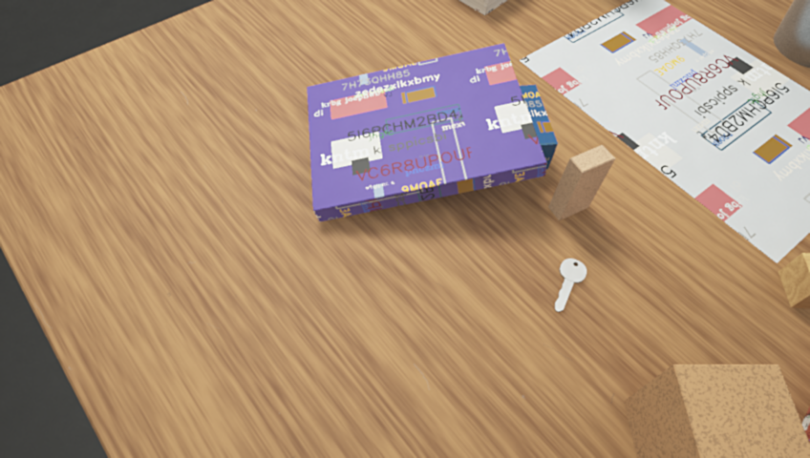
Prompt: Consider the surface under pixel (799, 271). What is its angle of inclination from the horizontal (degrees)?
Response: ~90 degrees

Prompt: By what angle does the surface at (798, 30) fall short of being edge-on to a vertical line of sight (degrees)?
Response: ~5 degrees

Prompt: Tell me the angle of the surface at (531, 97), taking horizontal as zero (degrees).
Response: ~0 degrees

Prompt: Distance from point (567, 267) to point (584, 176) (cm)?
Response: ~7.3 centimeters

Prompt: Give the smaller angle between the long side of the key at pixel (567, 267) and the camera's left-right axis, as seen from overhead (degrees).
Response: ~62 degrees

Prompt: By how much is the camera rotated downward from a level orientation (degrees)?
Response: ~57 degrees

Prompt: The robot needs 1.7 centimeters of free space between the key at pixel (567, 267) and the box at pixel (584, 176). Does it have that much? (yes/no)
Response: yes

